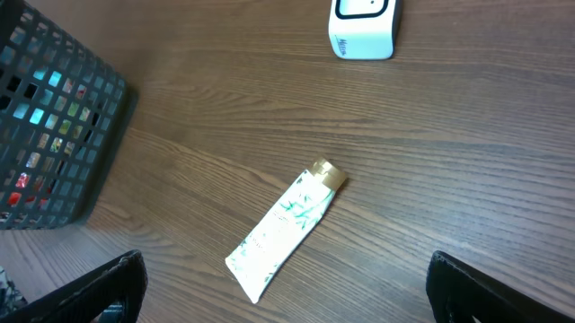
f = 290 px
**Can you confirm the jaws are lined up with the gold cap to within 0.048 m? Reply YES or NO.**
NO.

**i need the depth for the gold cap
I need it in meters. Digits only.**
0.368

